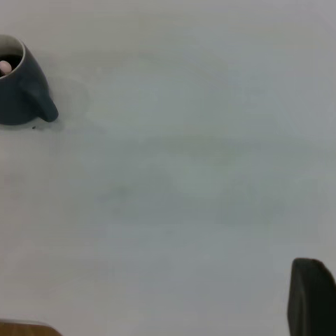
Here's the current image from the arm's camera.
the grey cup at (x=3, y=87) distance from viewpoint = 50.5 cm.
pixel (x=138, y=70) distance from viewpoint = 61.7 cm.
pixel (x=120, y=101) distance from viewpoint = 59.2 cm.
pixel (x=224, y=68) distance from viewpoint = 61.6 cm.
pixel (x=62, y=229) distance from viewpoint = 50.3 cm.
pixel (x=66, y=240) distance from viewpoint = 49.6 cm.
